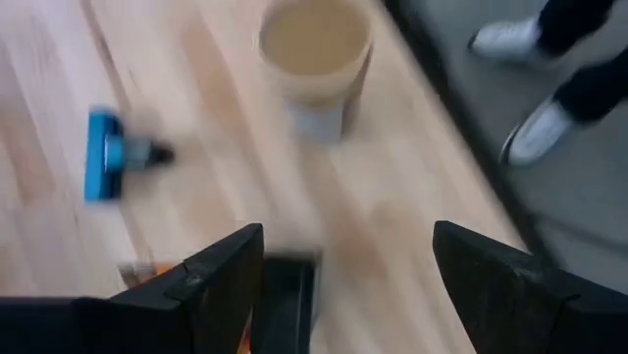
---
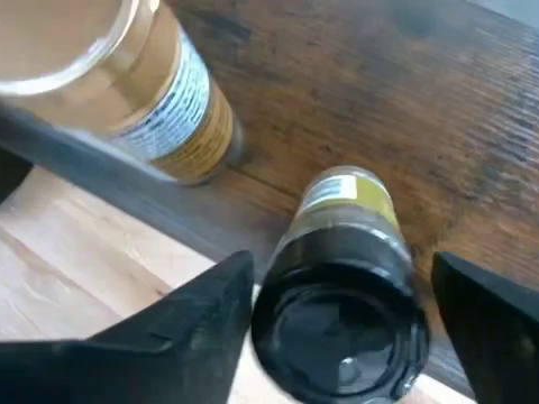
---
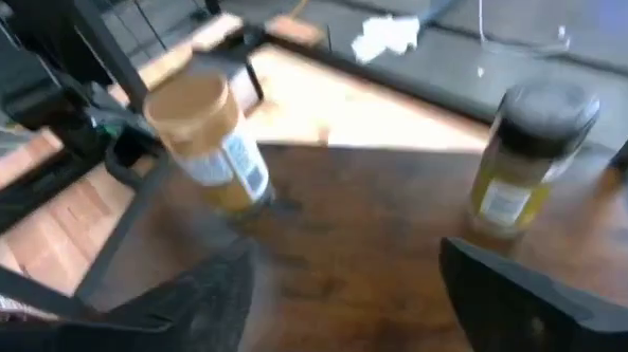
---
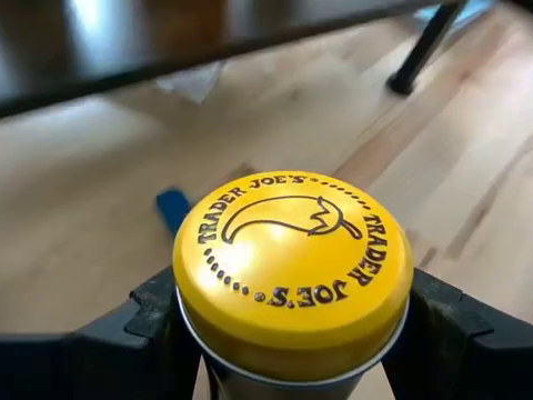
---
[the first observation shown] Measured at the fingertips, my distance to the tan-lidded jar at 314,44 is 10 centimeters.
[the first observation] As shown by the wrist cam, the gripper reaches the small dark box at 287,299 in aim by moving down.
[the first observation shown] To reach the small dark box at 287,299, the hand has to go left.
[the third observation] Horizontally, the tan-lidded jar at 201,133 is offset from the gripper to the left.
